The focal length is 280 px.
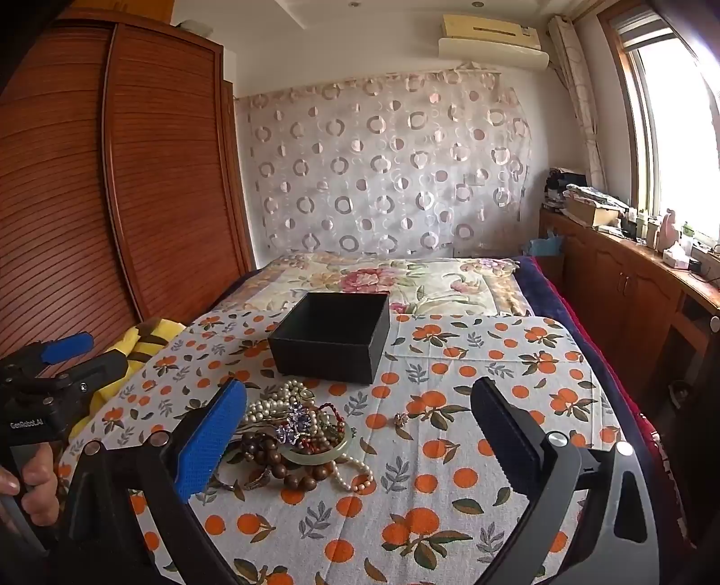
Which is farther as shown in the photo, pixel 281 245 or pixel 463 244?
pixel 281 245

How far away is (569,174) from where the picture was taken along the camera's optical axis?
4.670 ft

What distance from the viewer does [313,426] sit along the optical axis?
0.808ft

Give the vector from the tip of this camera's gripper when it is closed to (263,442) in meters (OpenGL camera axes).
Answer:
(-0.088, -0.090, -0.090)

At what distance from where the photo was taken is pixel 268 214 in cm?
224.7

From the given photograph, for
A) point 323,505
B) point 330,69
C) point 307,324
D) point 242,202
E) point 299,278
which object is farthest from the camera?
point 242,202

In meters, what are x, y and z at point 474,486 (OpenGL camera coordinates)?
(0.098, -0.153, -0.181)

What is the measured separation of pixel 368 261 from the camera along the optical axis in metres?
1.498

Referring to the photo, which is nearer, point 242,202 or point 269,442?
point 269,442

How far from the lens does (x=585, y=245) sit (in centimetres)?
122.8

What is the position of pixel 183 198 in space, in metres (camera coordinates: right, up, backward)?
(-0.752, 0.453, -0.960)

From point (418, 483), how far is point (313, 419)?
117 millimetres

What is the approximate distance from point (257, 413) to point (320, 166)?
2125 mm

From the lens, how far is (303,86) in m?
1.698

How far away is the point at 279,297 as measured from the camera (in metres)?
1.152

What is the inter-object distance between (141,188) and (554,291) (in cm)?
170.9

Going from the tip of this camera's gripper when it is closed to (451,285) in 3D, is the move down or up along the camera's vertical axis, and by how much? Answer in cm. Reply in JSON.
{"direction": "up", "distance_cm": 11.7}

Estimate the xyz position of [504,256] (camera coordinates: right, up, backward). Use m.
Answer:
(1.180, 0.382, -1.999)

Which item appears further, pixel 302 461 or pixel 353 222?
pixel 353 222

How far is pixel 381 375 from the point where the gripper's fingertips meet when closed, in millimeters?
205

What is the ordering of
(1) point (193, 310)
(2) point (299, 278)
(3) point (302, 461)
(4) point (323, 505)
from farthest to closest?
(2) point (299, 278), (1) point (193, 310), (3) point (302, 461), (4) point (323, 505)

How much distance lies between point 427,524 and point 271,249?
247.1 cm

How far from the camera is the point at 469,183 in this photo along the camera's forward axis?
6.071 ft

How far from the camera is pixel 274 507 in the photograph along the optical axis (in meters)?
0.180

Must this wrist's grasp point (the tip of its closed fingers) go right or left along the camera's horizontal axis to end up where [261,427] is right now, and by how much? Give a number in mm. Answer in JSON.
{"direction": "left", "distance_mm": 99}

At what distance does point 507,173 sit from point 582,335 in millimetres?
1537

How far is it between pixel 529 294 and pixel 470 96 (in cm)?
158.9
